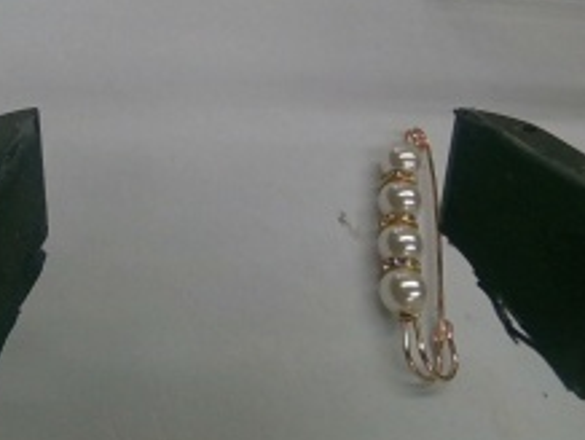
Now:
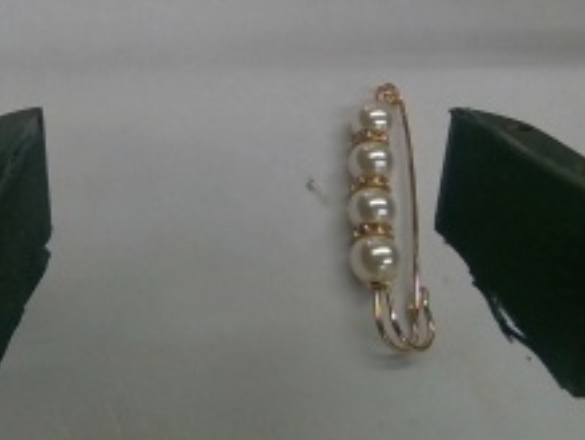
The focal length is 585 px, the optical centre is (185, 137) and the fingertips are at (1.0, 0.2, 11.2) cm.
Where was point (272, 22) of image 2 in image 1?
[306, 64]
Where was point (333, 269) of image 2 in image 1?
[362, 299]
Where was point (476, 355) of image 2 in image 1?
[497, 388]
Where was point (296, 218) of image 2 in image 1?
[327, 248]
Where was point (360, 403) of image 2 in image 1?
[388, 428]
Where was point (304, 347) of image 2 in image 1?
[335, 371]
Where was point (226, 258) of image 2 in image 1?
[262, 283]
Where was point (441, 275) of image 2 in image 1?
[464, 310]
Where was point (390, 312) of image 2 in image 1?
[417, 342]
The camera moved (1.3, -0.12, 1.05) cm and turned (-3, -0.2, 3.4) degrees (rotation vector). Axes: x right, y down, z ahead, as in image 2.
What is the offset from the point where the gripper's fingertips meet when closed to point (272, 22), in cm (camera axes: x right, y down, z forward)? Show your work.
Same point in image 1: (306, 64)
Lens distortion: small
Without the rotation = (306, 64) rotated by (3, 0.2, -3.4) degrees = (304, 25)
Parallax in x = 304 - 272 = 32 px
Pixels from centre = 304 - 185 = 119 px
Depth = (focal length * move right - pixels from centre * move ahead) / parallax = (585 * 1.3 - 119 * 1.05) / 32 = (760.5 - 124.95) / 32 = 635.55 / 32 = 19.9 cm
Right of the camera = (x - centre x) * depth / focal length = (272 - 185) * 19.9 / 585 = 3.0 cm
Down from the camera = (y - centre y) * depth / focal length = (22 - 137) * 19.9 / 585 = -3.9 cm
From the fingertips = (right, down, depth) - fingertips = (3.0, -3.9, 19.9) - (1.0, 0.2, 11.2) = (2.0, -4.1, 8.7) cm
Is that point where the fingertips would close? no
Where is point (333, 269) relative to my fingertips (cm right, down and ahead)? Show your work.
Same point in image 1: (362, 299)
Lens distortion: small
Without the rotation = (362, 299) rotated by (3, 0.2, -3.4) degrees = (370, 256)
Parallax in x = 370 - 333 = 37 px
Pixels from centre = 370 - 185 = 185 px
Depth = (focal length * move right - pixels from centre * move ahead) / parallax = (585 * 1.3 - 185 * 1.05) / 37 = (760.5 - 194.25) / 37 = 566.25 / 37 = 15.3 cm
Right of the camera = (x - centre x) * depth / focal length = (333 - 185) * 15.3 / 585 = 3.9 cm
Down from the camera = (y - centre y) * depth / focal length = (269 - 137) * 15.3 / 585 = 3.5 cm
From the fingertips = (right, down, depth) - fingertips = (3.9, 3.5, 15.3) - (1.0, 0.2, 11.2) = (2.9, 3.3, 4.1) cm
Is that point where the fingertips would close? no
